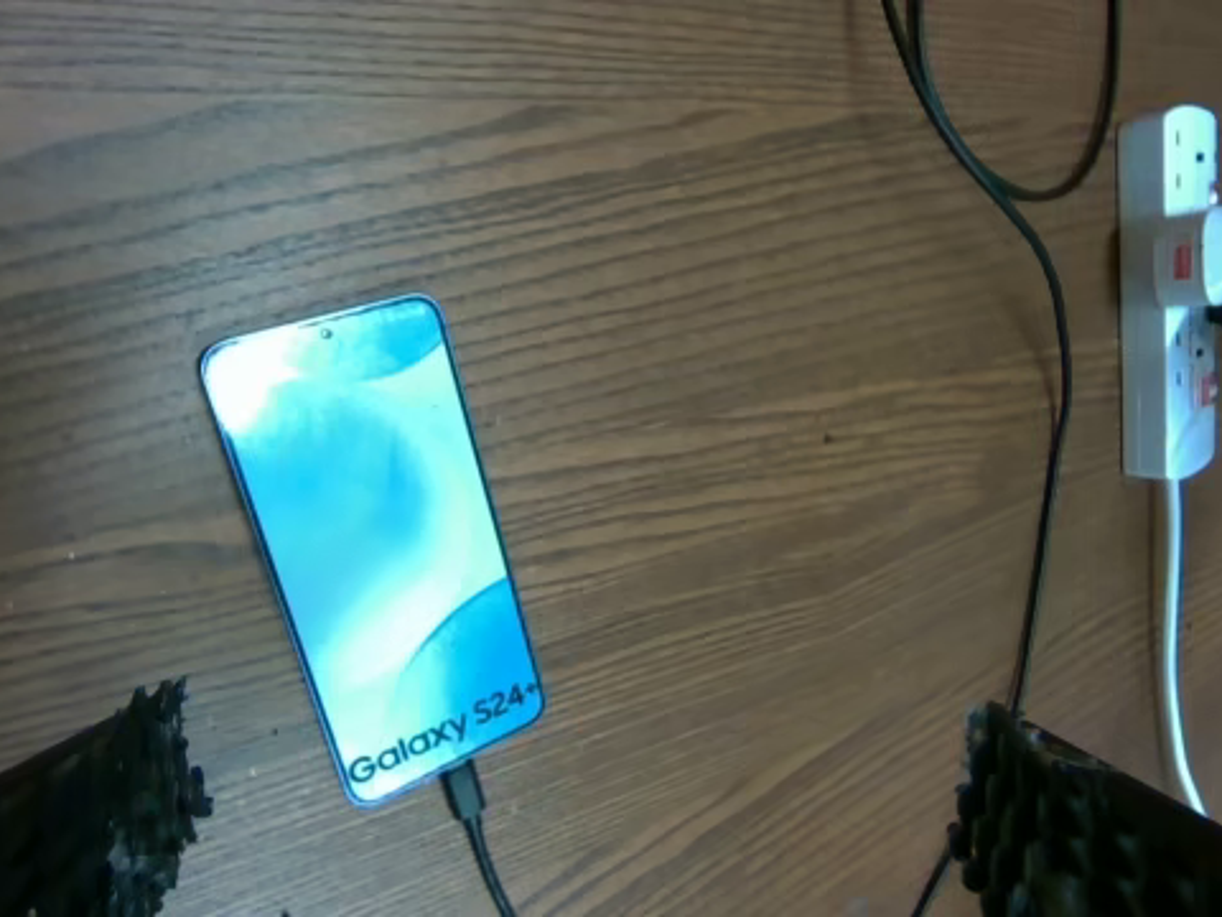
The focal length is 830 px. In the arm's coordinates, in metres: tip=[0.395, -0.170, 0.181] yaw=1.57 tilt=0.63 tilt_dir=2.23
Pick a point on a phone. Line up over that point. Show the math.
Phone: pixel (337, 403)
Going straight down, the gripper lands at: (287, 523)
Gap right in the picture ≈ 0.016 m
Gap up in the picture ≈ 0.036 m
Picture right, in the arm's axes = (cos(yaw), sin(yaw)) = (cos(1.57), sin(1.57)) = (0.001, 1.000)
Picture up, in the arm's axes = (-sin(yaw), cos(yaw)) = (-1.000, 0.001)
Move = gap right * picture right + gap up * picture up = 0.016 * (0.001, 1.000) + 0.036 * (-1.000, 0.001) = (-0.036, 0.016) m
Target = tip + move = (0.395, -0.170) + (-0.036, 0.016) = (0.359, -0.154) m
Length of the move = sqrt((-0.036)^2 + 0.016^2) = 0.039 m
Lined up before the move (within 0.02 m)? 0.039 >= 0.02, so no
